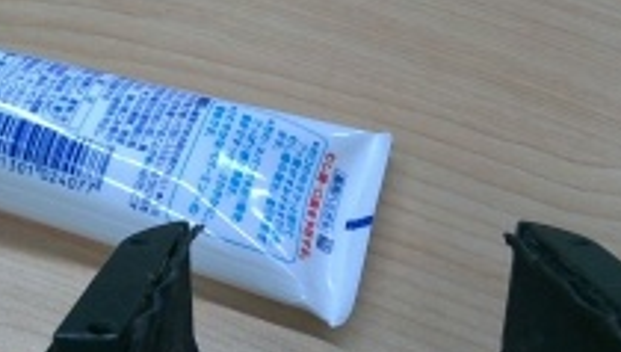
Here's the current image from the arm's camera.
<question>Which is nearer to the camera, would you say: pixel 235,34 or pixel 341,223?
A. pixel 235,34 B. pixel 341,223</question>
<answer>B</answer>
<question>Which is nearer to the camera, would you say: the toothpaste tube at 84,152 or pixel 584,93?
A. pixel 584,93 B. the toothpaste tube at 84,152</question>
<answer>B</answer>
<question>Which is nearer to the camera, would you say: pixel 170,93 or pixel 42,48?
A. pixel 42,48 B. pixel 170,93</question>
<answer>B</answer>
